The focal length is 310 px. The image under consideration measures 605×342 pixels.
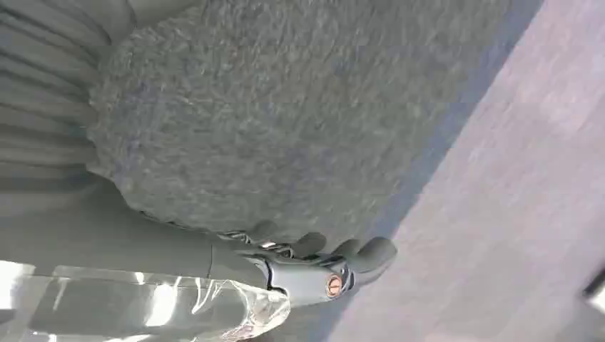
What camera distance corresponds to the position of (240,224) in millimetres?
1021

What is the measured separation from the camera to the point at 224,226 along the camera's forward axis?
100.8 centimetres
